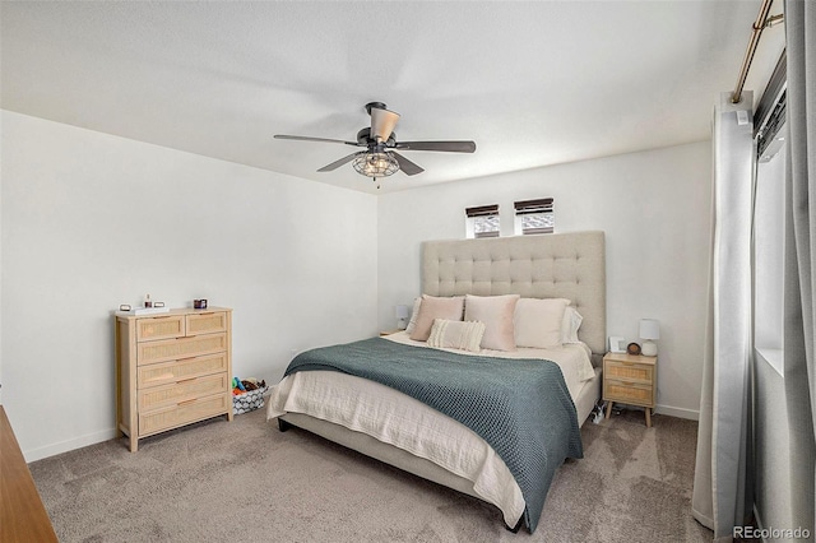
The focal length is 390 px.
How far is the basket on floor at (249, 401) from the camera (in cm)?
383.2
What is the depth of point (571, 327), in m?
3.771
